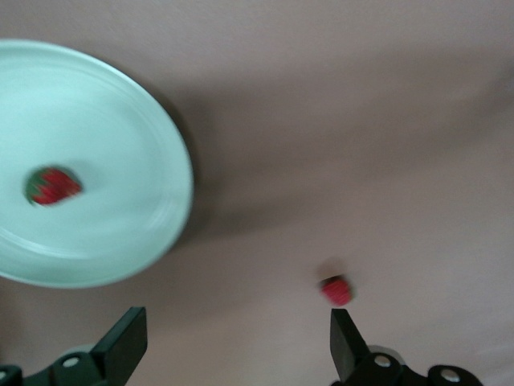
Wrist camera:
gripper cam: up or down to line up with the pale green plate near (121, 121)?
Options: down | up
up
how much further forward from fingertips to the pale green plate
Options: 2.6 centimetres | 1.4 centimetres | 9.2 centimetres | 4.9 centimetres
9.2 centimetres
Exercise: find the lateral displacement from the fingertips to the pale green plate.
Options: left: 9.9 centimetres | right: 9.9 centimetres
left: 9.9 centimetres
